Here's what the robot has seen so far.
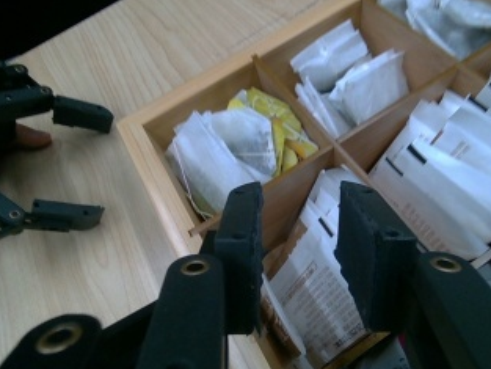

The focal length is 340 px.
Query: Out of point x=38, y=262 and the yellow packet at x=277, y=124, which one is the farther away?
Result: point x=38, y=262
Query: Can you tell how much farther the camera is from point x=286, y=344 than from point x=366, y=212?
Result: 5.8 centimetres
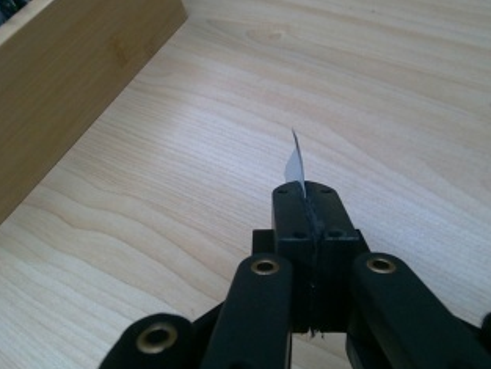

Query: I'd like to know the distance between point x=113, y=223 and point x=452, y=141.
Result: 20.8 centimetres
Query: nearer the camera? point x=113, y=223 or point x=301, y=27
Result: point x=113, y=223
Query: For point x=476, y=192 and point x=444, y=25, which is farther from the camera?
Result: point x=444, y=25
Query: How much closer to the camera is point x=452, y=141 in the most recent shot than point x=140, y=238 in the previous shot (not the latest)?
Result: 4.2 centimetres
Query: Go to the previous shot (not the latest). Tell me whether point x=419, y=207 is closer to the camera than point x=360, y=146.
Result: yes
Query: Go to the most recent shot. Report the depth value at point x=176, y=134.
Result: 23.4 centimetres
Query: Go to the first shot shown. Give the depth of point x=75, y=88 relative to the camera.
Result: 32.7 centimetres
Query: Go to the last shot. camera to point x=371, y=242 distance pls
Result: 17.6 centimetres
